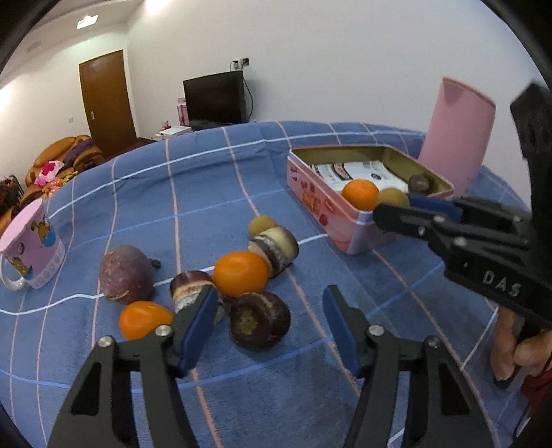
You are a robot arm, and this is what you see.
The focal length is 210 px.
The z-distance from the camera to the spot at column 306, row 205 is 23.8 centimeters.
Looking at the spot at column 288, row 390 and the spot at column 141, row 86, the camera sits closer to the spot at column 288, row 390.
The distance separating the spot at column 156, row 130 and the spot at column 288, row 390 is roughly 358.3 centimeters.
